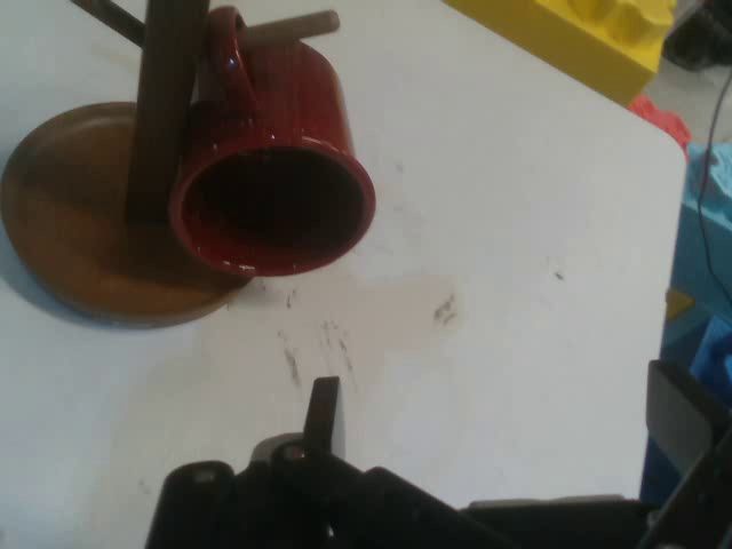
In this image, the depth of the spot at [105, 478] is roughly 0.331 meters.
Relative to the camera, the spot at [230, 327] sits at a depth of 0.393 meters.
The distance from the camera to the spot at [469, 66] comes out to 0.595 meters.
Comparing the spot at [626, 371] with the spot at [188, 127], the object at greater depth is the spot at [626, 371].
